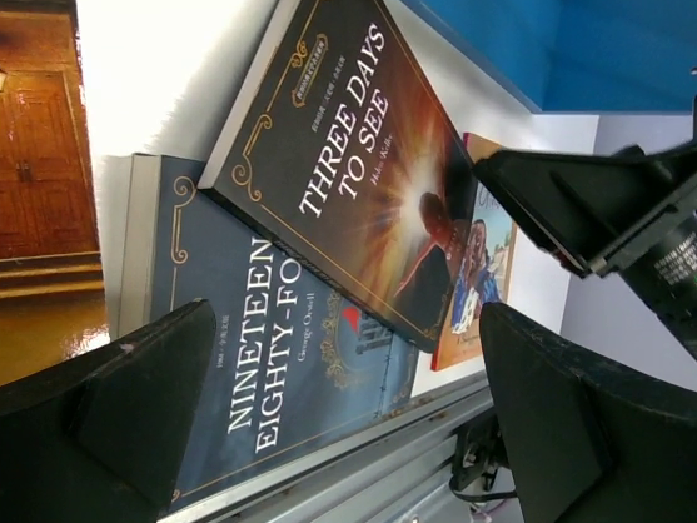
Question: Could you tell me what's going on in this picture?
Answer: Black gripper fingers reach toward a white tabletop where a few books lie, including Nineteen Eighty-Four and Three Days to See. A blue box-like object sits at the far side, and brown woodwork and a shiny floor are visible in the background.

Question: Which object has the greater depth, the surface at x=347, y=491 or the surface at x=85, y=328?
Answer: That's the surface at x=347, y=491.

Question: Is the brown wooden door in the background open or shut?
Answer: It looks shut.

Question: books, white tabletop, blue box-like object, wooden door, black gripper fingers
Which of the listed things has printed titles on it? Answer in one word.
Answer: Books

